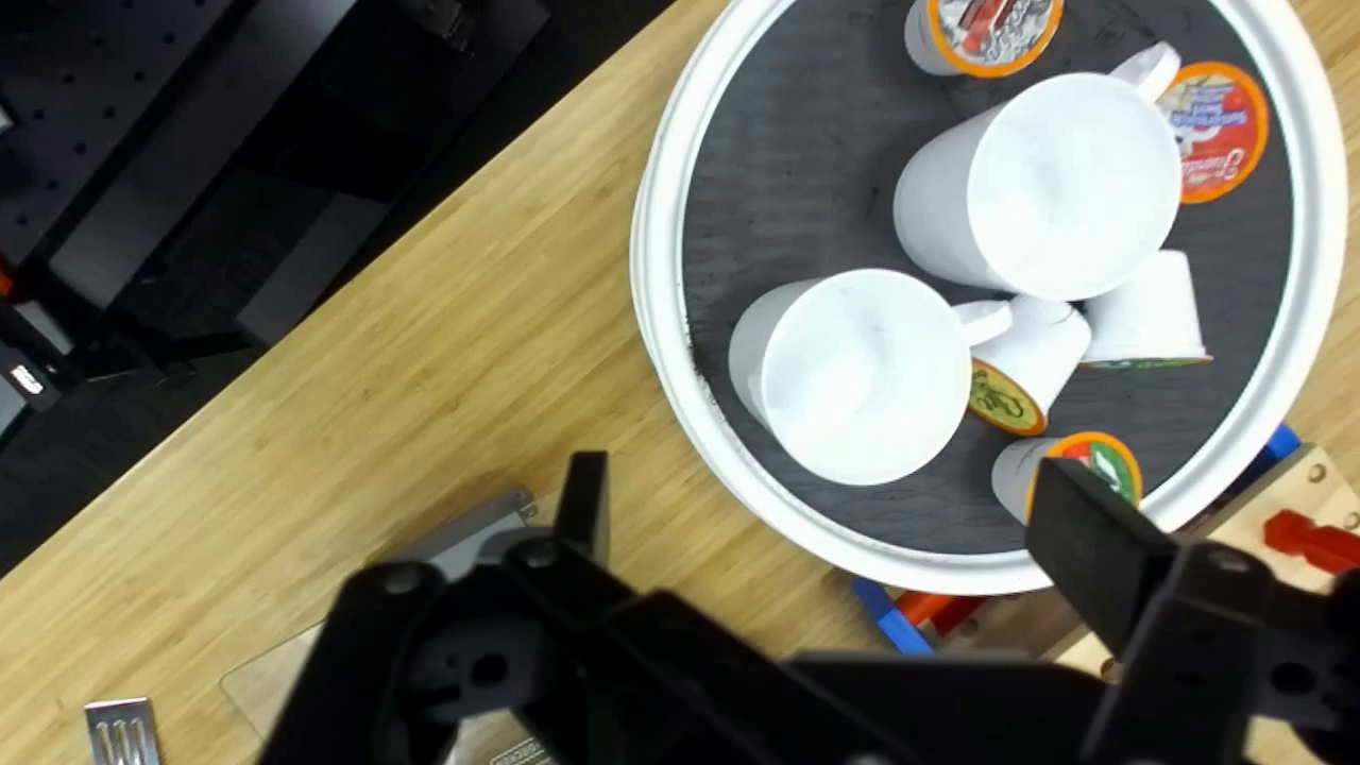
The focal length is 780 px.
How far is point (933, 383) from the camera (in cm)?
26.6
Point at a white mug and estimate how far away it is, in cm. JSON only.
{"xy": [847, 352], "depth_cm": 26.3}
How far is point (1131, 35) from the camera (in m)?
0.331
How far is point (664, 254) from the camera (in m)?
0.326
